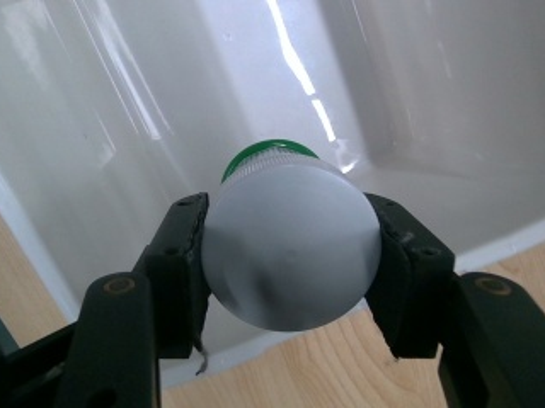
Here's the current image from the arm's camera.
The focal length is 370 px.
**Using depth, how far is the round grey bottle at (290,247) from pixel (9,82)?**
About 8.6 inches apart.

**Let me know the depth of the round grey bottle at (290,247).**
About 3.3 inches from the camera.

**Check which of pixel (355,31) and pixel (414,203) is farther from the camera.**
Pixel (355,31), by depth.

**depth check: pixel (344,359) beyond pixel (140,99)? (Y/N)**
Y

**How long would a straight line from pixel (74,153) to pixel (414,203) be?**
It comes to 7.8 inches.

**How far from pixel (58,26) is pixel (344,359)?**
It comes to 11.4 inches.

